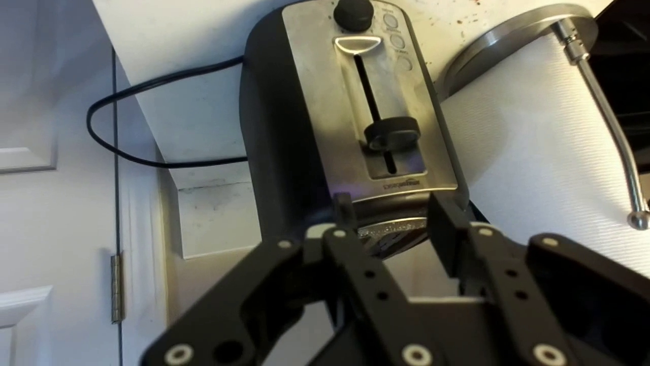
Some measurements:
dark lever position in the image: (393,133)
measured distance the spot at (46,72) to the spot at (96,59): 80 millimeters.
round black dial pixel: (354,14)
